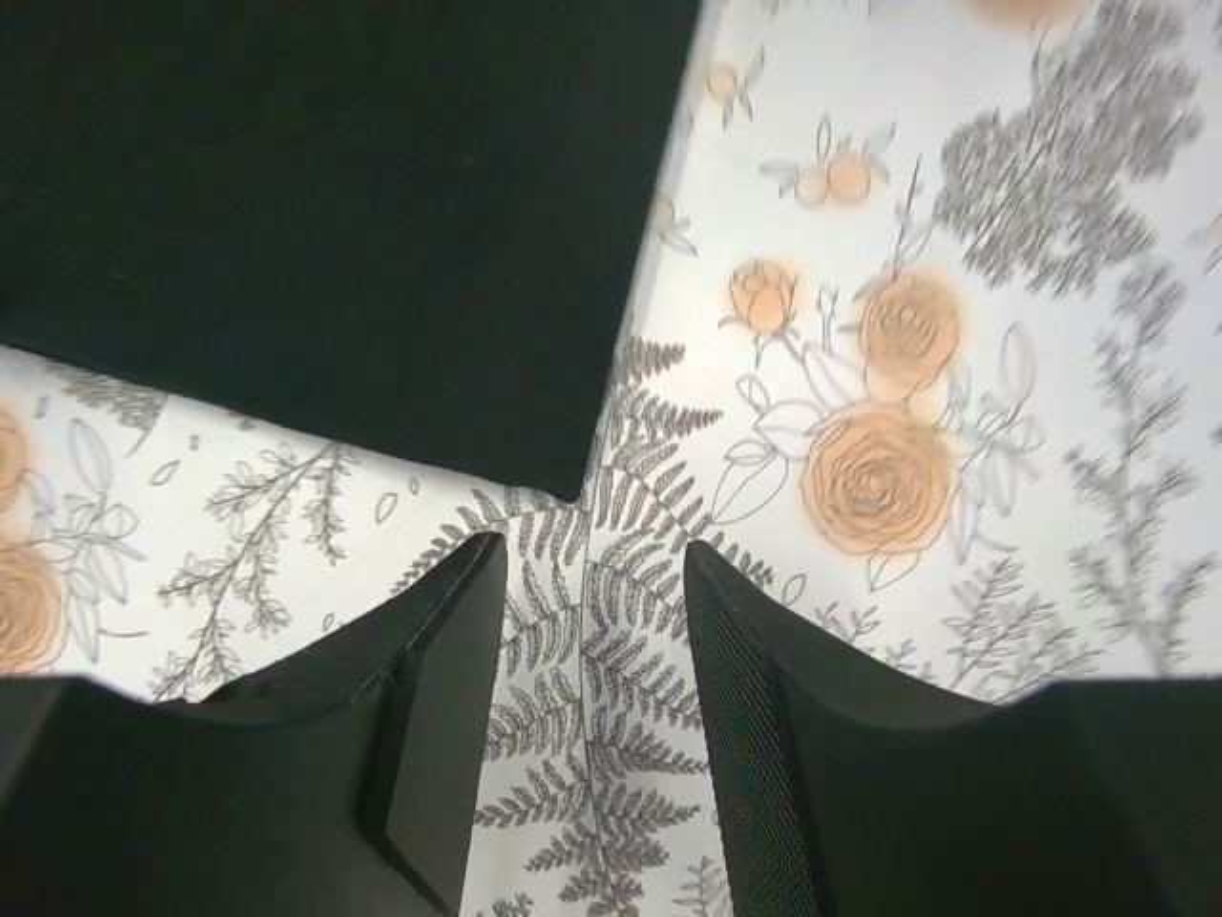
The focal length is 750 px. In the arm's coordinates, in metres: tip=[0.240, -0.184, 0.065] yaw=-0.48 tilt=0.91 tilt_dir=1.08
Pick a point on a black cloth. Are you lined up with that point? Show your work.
Black cloth: pixel (350, 220)
Going straight down, the gripper lands at: (587, 540)
Error right in the picture ≈ -0.062 m
Error up in the picture ≈ 0.082 m
Picture right, in the arm's axes = (cos(yaw), sin(yaw)) = (cos(-0.48), sin(-0.48)) = (0.887, -0.462)
Picture up, in the arm's axes = (-sin(yaw), cos(yaw)) = (0.462, 0.887)
Move = error right * picture right + error up * picture up = -0.062 * (0.887, -0.462) + 0.082 * (0.462, 0.887) = (-0.017, 0.101) m
Target = tip + move = (0.240, -0.184) + (-0.017, 0.101) = (0.223, -0.083) m
Distance to move = sqrt((-0.017)^2 + 0.101^2) = 0.102 m
Lined up (within 0.02 m)? 0.102 >= 0.02, so no
